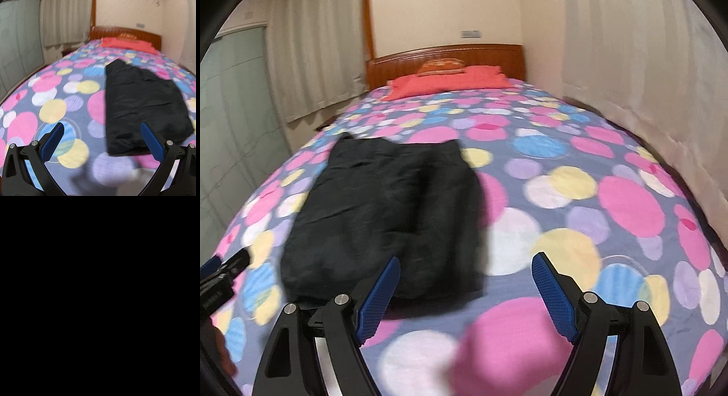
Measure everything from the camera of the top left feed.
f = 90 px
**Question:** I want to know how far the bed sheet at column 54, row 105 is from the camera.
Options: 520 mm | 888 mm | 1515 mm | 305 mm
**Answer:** 305 mm

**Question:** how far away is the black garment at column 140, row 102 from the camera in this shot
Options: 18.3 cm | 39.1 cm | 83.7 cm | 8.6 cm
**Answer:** 18.3 cm

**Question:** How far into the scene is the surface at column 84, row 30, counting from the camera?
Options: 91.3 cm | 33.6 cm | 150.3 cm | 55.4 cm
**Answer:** 150.3 cm

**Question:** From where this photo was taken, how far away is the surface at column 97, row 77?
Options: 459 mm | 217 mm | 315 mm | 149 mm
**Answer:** 459 mm

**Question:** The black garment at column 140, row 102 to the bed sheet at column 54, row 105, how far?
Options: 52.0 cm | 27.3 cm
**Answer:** 27.3 cm

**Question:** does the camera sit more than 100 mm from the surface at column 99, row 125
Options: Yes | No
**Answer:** Yes

